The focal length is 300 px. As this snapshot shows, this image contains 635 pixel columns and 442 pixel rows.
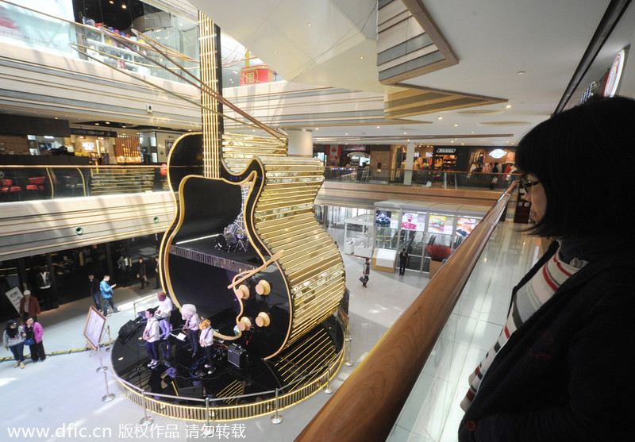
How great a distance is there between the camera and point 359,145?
31297 mm

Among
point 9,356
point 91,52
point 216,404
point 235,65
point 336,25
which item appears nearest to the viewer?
point 336,25

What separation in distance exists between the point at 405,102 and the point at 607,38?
557 cm

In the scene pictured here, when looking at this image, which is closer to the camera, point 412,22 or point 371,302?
point 412,22

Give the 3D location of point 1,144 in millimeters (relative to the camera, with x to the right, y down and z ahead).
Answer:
(-12479, -3038, 11984)

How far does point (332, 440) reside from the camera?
48 cm

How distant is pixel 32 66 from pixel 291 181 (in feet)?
32.4

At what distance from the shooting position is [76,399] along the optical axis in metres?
5.89

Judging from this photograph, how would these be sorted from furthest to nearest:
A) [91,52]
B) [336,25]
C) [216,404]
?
[91,52] → [216,404] → [336,25]

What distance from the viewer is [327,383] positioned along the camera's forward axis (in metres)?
6.36

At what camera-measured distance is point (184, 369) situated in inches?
257

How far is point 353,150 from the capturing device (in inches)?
1265

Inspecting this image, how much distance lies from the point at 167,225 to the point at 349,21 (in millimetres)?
9803

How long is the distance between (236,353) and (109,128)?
53.8 ft

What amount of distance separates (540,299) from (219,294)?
8.91m

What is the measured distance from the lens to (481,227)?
2340 millimetres

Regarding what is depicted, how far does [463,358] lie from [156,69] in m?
15.5

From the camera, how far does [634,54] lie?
189cm

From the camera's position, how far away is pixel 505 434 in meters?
0.62

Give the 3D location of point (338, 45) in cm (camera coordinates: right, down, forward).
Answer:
(36, -302, 522)

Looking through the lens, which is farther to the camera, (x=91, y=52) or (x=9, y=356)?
(x=91, y=52)

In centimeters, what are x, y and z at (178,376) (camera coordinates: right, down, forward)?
(-290, 324, 633)
